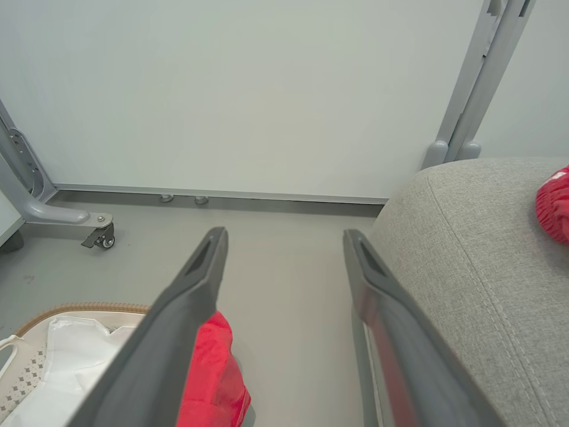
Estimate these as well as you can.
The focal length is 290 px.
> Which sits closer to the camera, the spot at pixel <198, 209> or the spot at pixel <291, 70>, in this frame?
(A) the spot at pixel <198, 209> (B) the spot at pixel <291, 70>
B
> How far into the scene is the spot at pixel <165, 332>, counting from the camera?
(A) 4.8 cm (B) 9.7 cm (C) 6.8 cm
C
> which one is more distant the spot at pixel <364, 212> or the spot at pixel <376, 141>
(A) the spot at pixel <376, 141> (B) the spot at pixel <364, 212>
B
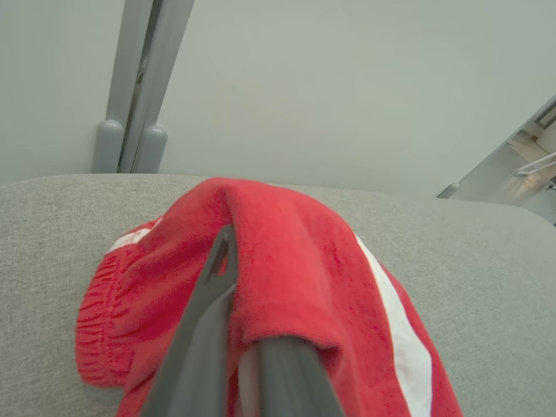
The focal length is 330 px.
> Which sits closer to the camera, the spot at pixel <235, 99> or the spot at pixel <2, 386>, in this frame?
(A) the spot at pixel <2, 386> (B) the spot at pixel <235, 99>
A
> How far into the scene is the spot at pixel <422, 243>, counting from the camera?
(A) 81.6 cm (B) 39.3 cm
B
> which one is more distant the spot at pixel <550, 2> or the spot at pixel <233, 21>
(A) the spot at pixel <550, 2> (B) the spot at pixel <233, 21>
A
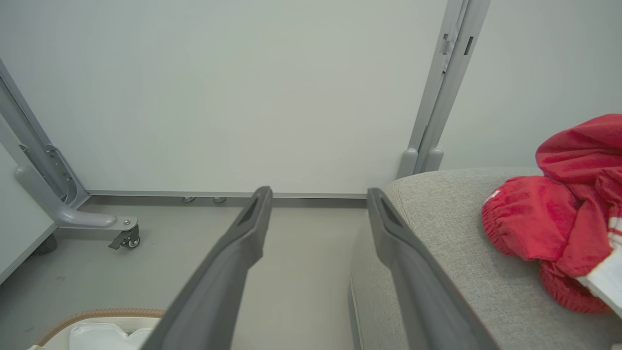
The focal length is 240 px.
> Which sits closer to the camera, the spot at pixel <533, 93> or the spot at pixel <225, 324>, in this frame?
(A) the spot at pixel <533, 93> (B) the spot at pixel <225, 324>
B
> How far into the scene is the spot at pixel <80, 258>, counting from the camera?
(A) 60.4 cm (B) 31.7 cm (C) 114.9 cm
A
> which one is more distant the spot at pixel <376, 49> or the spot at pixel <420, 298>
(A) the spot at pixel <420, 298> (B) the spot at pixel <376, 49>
B
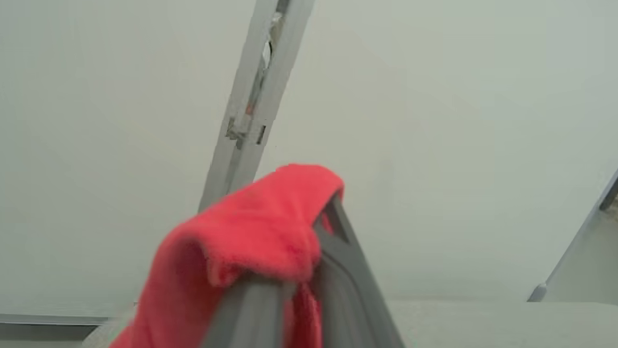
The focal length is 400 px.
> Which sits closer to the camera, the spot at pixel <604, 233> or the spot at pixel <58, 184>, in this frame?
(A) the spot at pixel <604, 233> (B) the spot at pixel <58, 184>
B
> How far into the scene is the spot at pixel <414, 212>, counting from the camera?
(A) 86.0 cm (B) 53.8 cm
A
